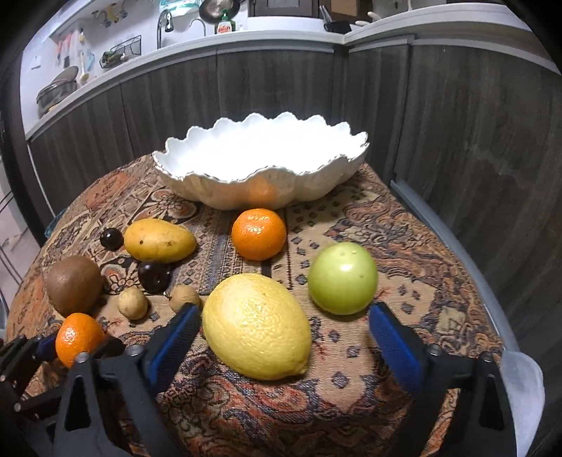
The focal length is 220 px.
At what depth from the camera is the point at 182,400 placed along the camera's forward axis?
0.308 ft

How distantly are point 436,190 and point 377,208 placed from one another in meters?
0.179

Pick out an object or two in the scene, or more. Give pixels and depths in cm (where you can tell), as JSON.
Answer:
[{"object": "white cloth", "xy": [523, 379]}, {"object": "yellow mango", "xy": [160, 240], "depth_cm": 16.0}, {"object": "green apple", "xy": [342, 277], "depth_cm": 12.2}, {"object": "empty white scalloped bowl", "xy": [197, 179], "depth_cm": 16.3}, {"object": "yellow lemon", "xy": [256, 324], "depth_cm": 9.0}]

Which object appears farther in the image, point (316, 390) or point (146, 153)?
point (146, 153)

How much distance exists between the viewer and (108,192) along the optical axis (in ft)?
0.963

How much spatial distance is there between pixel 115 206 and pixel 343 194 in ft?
1.092

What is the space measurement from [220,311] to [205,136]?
1.091 ft

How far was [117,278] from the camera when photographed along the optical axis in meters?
0.162

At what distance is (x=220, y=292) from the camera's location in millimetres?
102

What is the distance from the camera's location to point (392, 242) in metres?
0.192

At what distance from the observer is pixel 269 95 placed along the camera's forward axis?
61.9 centimetres

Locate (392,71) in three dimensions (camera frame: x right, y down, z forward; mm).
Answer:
(238, -375, 320)

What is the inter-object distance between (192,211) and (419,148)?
404 mm

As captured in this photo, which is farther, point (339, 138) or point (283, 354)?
point (339, 138)

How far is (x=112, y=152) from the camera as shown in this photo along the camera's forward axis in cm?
64.9

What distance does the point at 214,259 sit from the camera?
18.3cm

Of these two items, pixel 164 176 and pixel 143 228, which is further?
pixel 164 176

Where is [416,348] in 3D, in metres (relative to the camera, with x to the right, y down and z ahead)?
(0.049, 0.040, 0.062)
